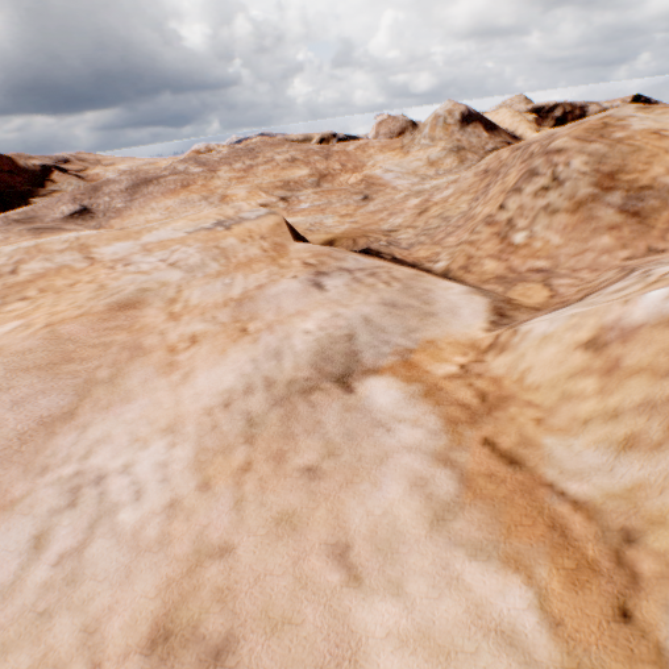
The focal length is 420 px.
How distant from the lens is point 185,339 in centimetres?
426

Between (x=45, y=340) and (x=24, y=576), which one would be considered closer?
(x=24, y=576)

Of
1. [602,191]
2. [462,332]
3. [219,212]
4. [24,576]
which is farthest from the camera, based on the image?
[219,212]

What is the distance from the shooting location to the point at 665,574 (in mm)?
1838

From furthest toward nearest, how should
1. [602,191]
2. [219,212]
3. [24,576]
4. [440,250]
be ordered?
[219,212] > [440,250] > [602,191] > [24,576]

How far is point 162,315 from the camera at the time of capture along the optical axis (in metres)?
4.78

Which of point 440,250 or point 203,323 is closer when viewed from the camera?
point 203,323

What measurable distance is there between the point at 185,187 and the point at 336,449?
1697cm

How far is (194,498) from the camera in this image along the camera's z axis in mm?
2570

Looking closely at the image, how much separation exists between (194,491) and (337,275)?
11.1 ft

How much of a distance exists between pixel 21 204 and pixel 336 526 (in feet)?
104

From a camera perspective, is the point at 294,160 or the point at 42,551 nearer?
the point at 42,551

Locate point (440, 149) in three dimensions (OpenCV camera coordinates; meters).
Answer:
(5.22, -9.17, 20.70)

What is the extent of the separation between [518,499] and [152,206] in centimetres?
1635

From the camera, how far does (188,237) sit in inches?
285

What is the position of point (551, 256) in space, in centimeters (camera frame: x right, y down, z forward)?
(277, -101, 539)

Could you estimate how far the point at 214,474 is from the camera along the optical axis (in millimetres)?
2710

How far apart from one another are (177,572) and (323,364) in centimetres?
190

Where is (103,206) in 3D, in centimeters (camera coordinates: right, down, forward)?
(-846, -471, 1526)

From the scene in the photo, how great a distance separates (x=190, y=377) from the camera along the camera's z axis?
3670 mm

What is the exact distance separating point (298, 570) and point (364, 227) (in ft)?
29.8

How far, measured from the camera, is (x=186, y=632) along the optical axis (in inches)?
76.1

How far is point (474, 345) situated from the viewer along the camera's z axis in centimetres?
383
